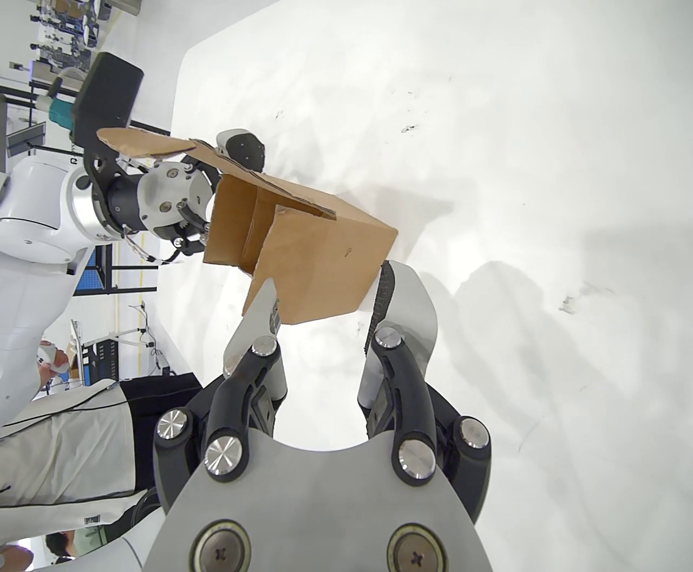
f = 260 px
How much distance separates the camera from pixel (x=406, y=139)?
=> 7.8 inches.
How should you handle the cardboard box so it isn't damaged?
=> Grip it gently to avoid crushing it.
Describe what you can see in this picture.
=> A two-fingered gripper reaches toward an open brown cardboard box on a white surface, with a white robot arm beside it and people and equipment in the background.
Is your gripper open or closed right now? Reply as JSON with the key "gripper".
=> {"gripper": "open"}
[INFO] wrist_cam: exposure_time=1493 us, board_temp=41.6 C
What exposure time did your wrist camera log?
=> 1493 us
